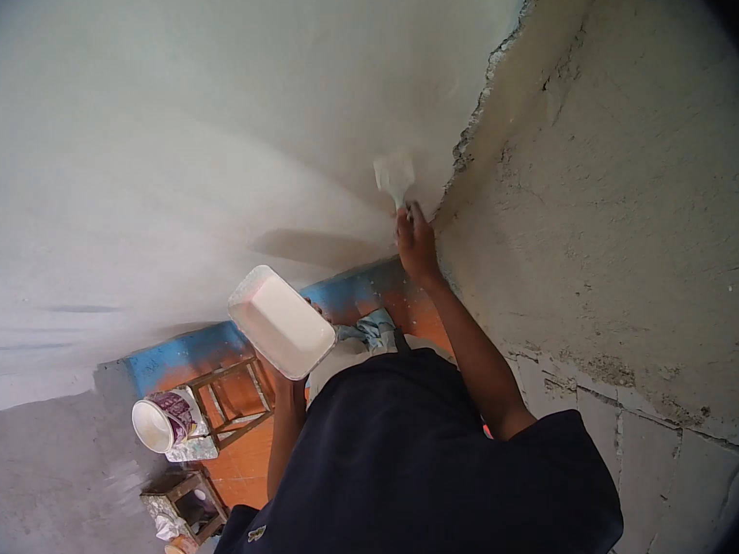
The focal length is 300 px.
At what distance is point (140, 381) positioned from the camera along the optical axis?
155.6 cm

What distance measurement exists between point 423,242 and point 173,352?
6.188ft

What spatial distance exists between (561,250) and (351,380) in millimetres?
496

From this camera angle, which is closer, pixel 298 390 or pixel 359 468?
pixel 359 468

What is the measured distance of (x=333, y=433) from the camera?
0.34 metres

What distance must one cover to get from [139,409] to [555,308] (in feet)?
4.23

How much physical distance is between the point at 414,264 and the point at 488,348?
0.593 feet

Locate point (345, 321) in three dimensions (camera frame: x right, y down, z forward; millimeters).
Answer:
(-121, 226, 1510)

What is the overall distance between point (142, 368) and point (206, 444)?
1243 mm

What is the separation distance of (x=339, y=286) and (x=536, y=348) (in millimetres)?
1016

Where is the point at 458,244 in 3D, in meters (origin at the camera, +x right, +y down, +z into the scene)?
(0.368, -0.132, 1.190)

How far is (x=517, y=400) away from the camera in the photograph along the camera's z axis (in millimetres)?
394

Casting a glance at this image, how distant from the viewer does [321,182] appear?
1.515ft

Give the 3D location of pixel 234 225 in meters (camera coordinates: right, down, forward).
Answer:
(-0.243, -0.096, 0.495)

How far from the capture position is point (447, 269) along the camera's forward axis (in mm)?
1468

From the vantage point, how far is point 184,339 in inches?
63.45

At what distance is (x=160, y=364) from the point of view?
1587 mm

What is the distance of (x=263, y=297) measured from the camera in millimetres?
524

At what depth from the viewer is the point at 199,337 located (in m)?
1.61
